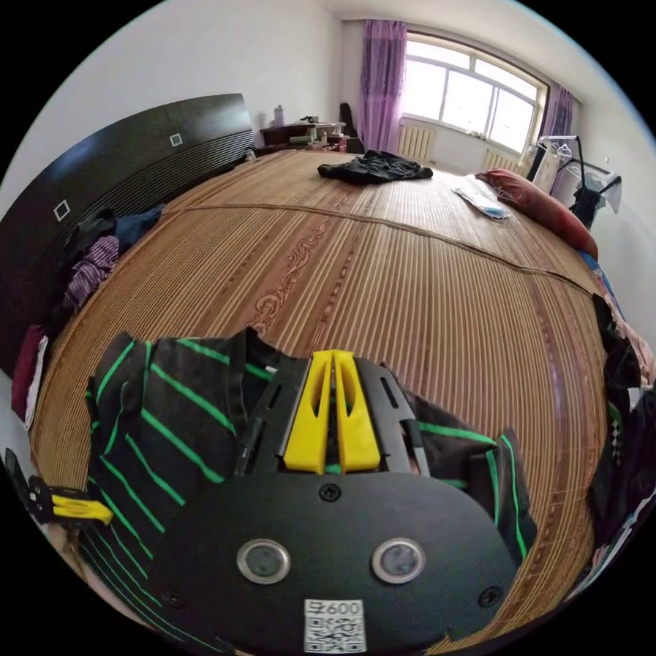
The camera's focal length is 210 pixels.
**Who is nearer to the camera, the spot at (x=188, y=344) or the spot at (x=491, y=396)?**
The spot at (x=491, y=396)

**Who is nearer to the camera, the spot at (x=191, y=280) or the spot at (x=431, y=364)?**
The spot at (x=431, y=364)

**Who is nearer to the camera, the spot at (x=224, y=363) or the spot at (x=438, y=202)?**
The spot at (x=224, y=363)

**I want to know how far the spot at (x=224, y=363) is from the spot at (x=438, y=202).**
About 0.826 m

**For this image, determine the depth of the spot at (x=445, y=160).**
About 2.539 m

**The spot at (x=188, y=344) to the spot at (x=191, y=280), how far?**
About 0.171 m

